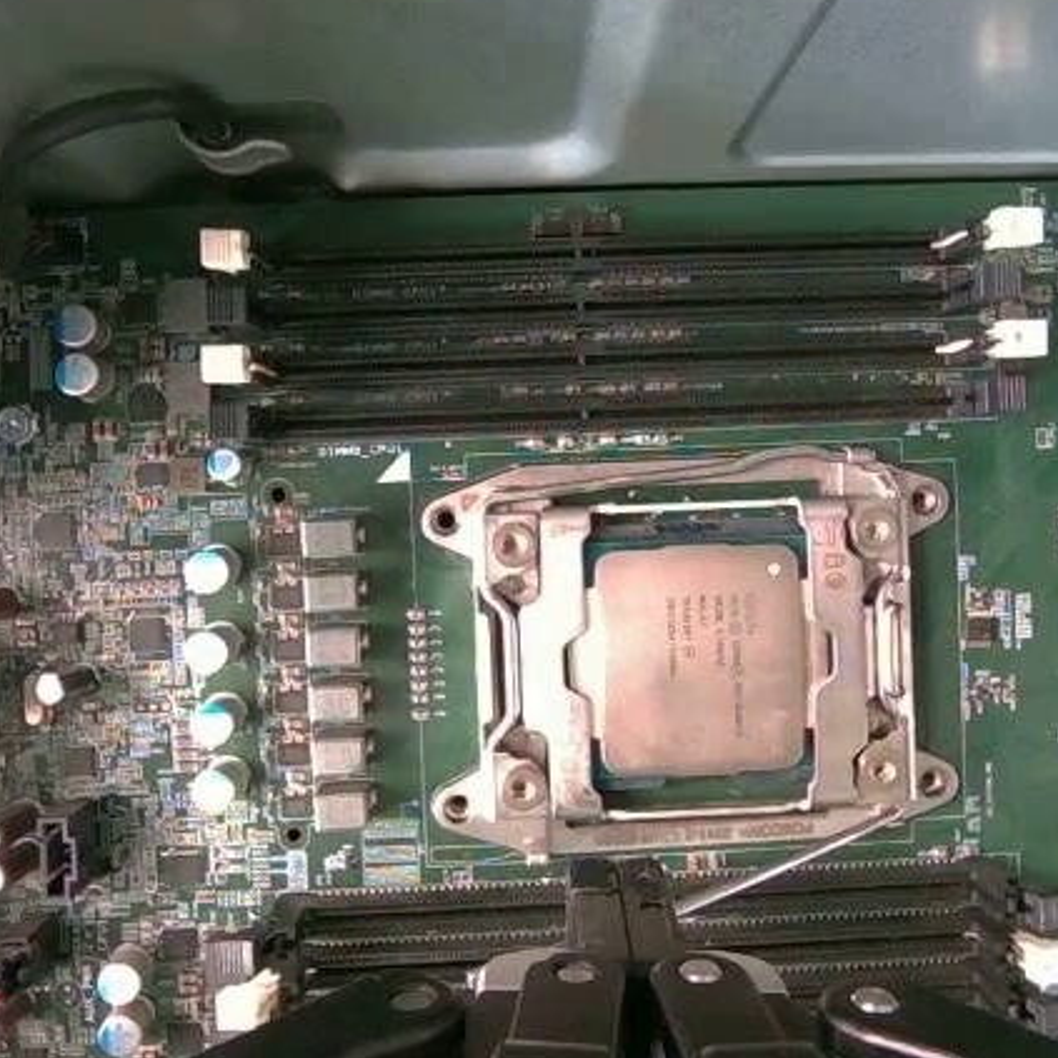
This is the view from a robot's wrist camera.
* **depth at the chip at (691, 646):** 7in
